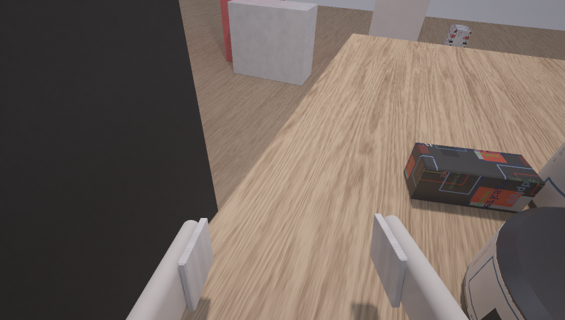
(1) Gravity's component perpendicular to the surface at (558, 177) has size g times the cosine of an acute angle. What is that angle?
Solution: 90°
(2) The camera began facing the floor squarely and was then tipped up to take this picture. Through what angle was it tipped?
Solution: 51°
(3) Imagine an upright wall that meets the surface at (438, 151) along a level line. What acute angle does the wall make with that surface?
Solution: 90°
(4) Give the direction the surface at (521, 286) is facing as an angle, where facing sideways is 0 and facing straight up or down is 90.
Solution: 45°
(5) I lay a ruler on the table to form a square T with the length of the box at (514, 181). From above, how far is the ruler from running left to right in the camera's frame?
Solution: 81°
